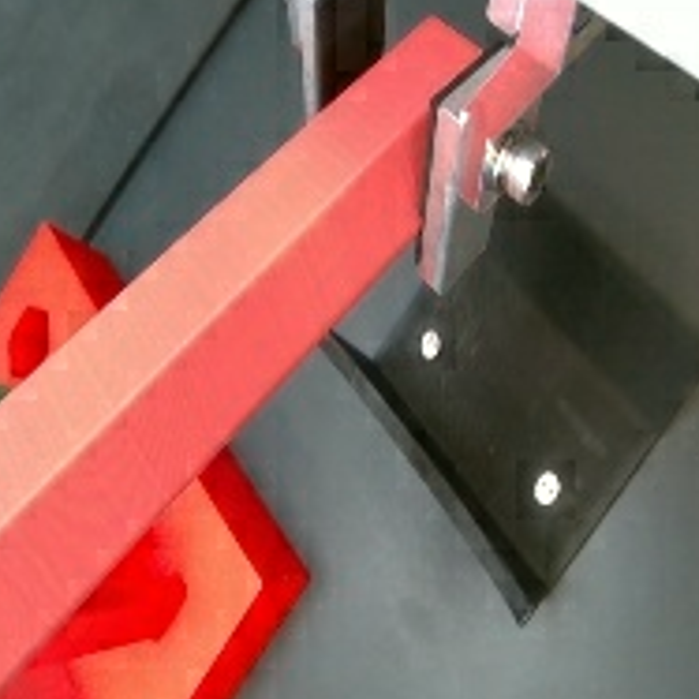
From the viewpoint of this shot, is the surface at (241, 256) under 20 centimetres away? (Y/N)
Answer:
Y
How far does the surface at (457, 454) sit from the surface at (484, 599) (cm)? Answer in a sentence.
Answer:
Measured in 3D, the distance from the surface at (484, 599) to the surface at (457, 454) is 5.2 centimetres.
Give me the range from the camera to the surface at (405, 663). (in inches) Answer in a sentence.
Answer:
The z-distance from the camera to the surface at (405, 663) is 11.3 inches.
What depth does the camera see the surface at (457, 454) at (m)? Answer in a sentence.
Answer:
The z-distance from the camera to the surface at (457, 454) is 0.285 metres.
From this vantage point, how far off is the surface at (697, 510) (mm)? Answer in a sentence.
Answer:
The surface at (697, 510) has a depth from the camera of 249 millimetres.
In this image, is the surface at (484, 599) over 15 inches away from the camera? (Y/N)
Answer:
N
